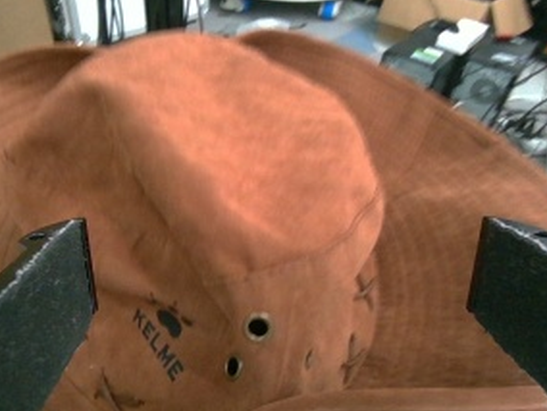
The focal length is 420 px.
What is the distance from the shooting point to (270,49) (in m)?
0.308

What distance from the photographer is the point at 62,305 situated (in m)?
0.078

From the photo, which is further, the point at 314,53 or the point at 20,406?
the point at 314,53

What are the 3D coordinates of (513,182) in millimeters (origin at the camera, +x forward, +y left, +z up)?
(235, -127, 12)

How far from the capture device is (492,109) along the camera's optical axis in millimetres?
1408

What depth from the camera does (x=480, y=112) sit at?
1.427m

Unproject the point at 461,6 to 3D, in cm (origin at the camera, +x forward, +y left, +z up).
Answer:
(208.8, -88.8, 94.6)

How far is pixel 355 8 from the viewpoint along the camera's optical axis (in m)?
2.790

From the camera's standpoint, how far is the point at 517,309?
0.090 metres

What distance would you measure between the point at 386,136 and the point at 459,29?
4.340ft

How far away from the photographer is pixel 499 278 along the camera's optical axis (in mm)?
94

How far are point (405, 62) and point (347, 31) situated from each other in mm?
1326

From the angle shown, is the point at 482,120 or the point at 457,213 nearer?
the point at 457,213

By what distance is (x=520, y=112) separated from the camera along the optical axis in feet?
6.134

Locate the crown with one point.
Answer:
[282,309]

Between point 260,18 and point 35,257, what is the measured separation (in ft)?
8.599

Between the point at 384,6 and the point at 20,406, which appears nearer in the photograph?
the point at 20,406

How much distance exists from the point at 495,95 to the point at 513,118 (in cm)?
50.2
